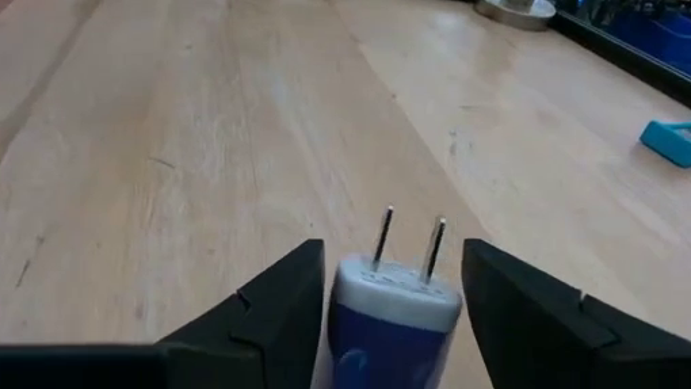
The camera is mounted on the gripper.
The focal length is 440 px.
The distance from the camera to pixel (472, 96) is 30.7 cm.
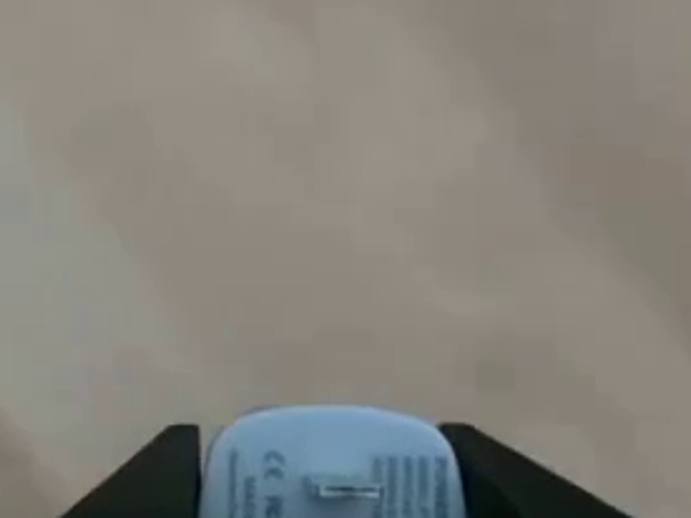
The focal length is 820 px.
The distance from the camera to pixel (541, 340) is 21.0 cm.
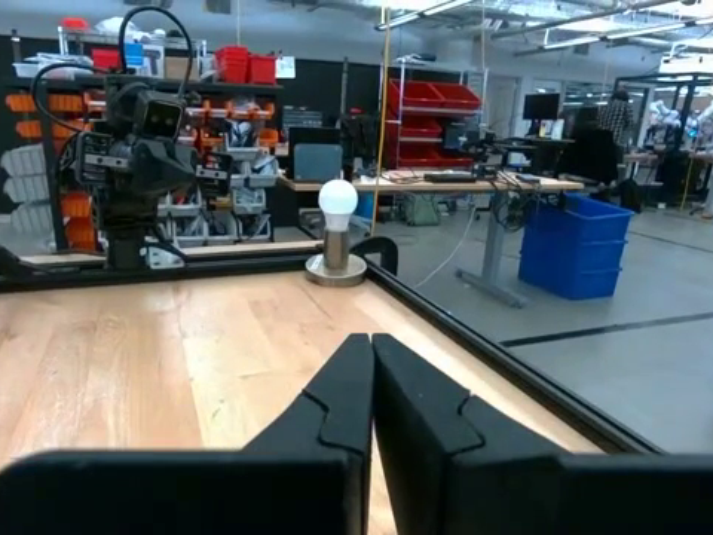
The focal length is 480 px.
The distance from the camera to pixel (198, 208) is 223.5 cm.
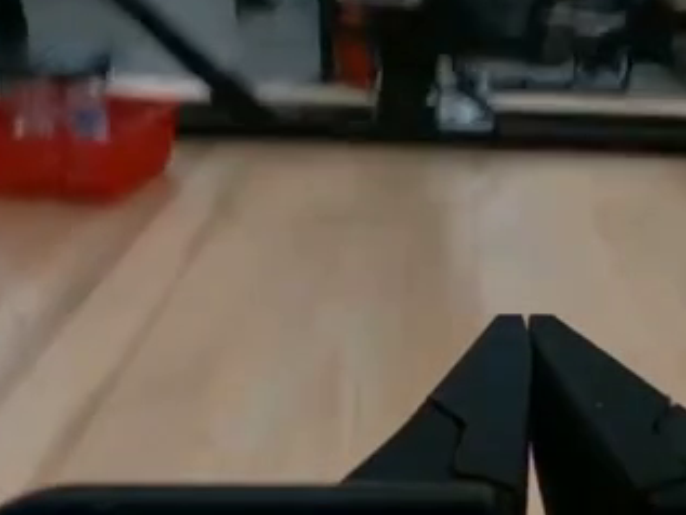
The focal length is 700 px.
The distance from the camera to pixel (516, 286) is 43.7 cm.
